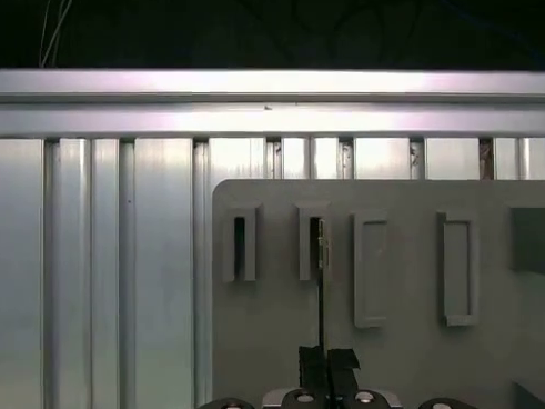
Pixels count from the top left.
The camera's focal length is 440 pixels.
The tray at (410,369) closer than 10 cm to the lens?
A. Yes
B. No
B
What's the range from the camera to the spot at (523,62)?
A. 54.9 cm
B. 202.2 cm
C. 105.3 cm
C
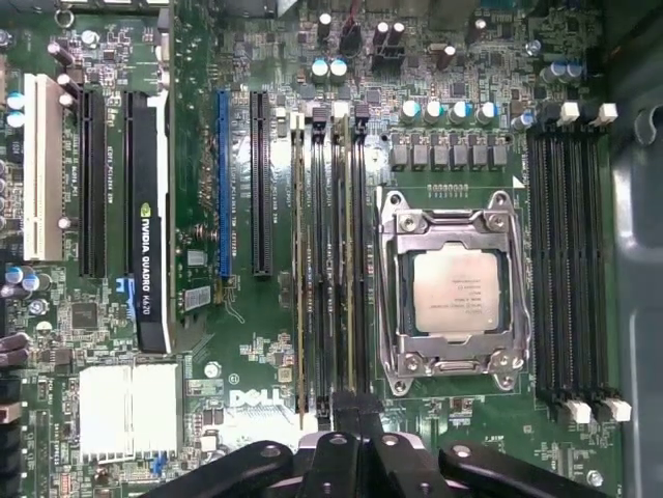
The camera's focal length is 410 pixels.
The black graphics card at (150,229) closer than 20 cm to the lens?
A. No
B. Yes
B
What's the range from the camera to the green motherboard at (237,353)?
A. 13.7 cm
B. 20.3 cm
B
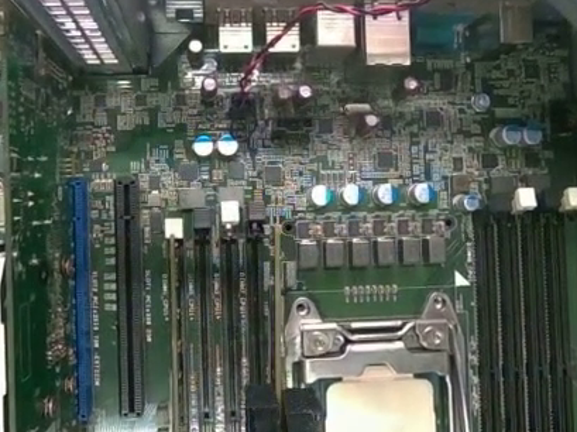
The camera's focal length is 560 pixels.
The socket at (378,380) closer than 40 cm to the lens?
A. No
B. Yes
B
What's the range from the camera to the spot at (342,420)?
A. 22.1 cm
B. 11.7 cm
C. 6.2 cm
A
